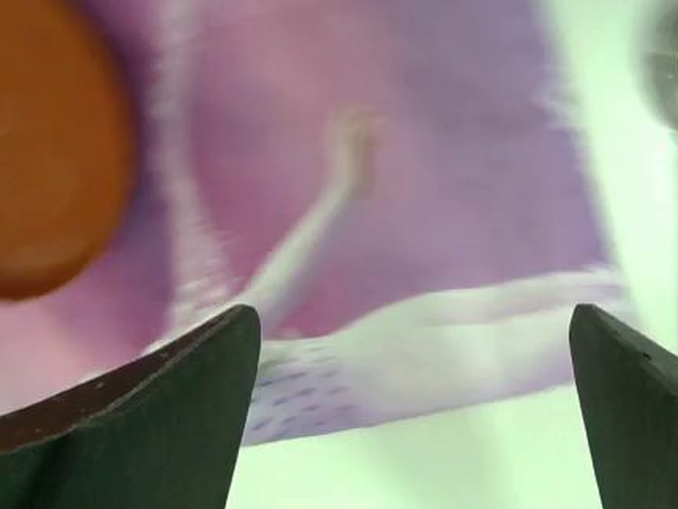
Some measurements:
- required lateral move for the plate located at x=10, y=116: Left
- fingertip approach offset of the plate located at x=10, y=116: 0.16 m
